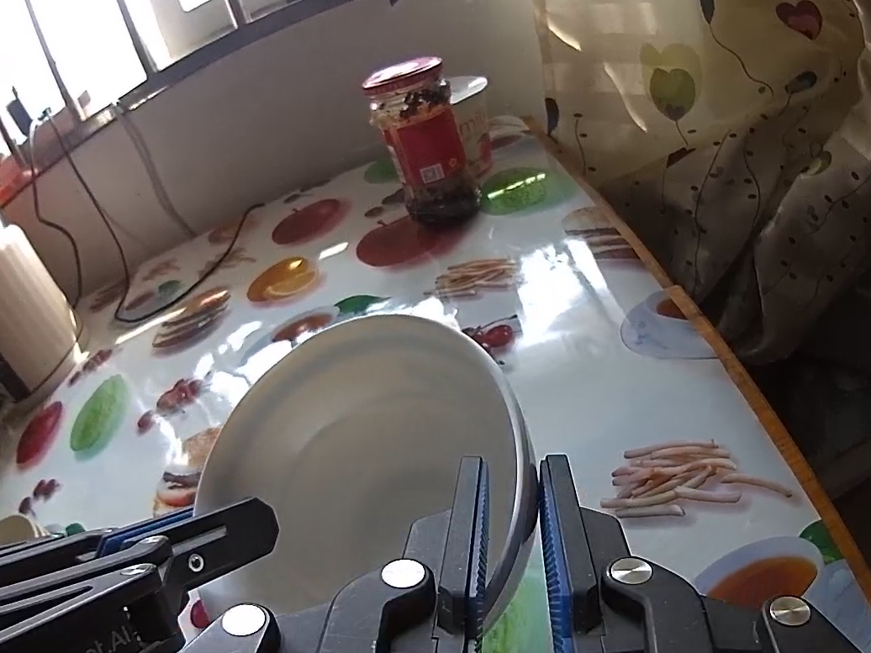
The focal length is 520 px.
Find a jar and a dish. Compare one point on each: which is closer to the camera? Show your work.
Jar: at (410, 93), depth ≈ 35.0 cm
Dish: at (354, 434), depth ≈ 15.9 cm
Depths: 15.9 < 35.0
Closer: dish
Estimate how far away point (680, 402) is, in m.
0.241
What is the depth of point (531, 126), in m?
0.568
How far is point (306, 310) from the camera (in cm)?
38.6
